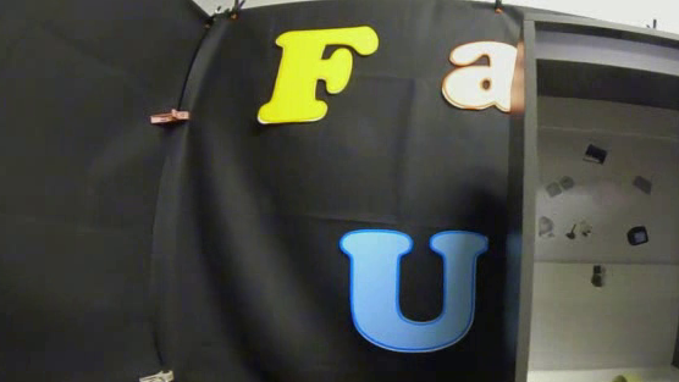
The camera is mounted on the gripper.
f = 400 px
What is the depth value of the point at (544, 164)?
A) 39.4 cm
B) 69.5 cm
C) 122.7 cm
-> B
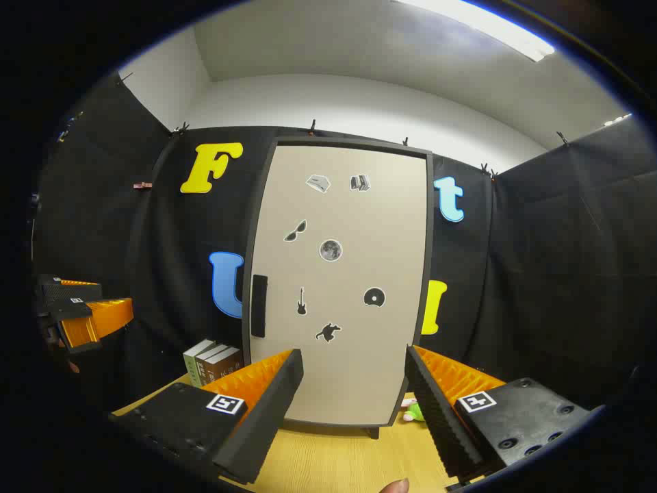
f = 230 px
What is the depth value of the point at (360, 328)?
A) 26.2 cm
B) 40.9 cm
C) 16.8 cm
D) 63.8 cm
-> B
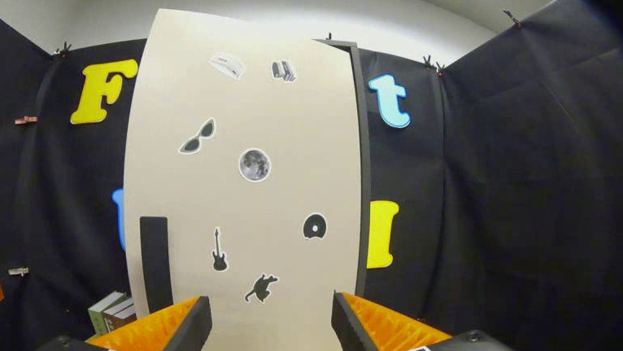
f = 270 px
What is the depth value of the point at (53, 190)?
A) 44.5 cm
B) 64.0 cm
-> A
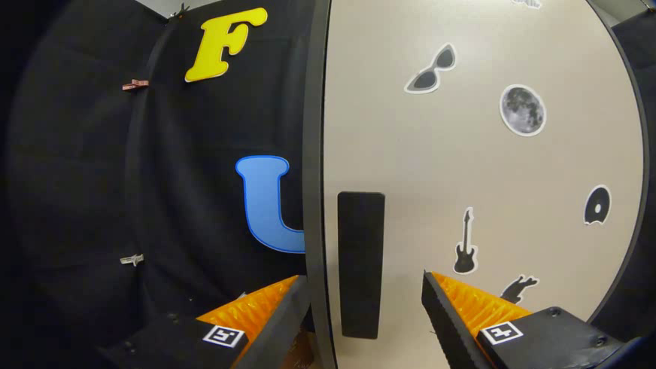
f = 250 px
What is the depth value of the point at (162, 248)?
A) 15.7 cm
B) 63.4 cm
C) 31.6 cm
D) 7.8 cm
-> B
